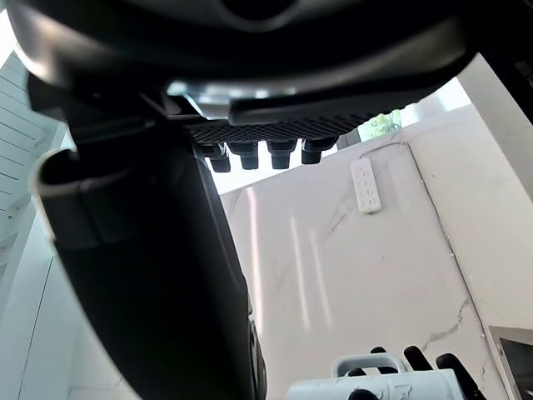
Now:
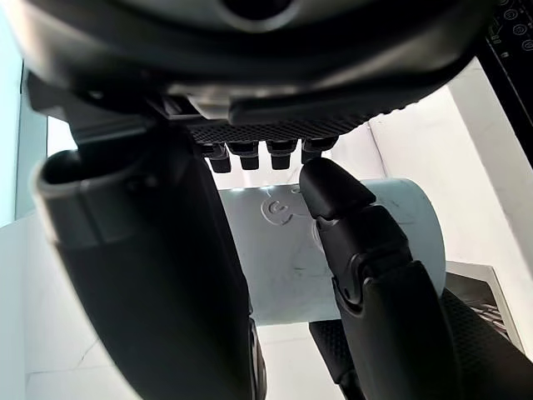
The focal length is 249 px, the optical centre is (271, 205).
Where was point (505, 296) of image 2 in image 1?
out of view
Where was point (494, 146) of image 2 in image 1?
out of view
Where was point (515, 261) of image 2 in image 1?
out of view
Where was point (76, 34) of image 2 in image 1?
on the gripper
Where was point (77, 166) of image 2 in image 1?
on the gripper
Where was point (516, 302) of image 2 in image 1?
out of view
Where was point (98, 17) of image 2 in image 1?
on the gripper
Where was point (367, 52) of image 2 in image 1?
on the gripper
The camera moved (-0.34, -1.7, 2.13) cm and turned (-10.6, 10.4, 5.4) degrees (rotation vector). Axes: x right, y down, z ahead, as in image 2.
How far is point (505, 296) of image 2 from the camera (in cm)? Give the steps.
In image 1: out of view, so can't triangulate
Estimated depth ≈ 28.6 cm
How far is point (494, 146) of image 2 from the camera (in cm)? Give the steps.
In image 1: out of view, so can't triangulate
Estimated depth ≈ 26.3 cm
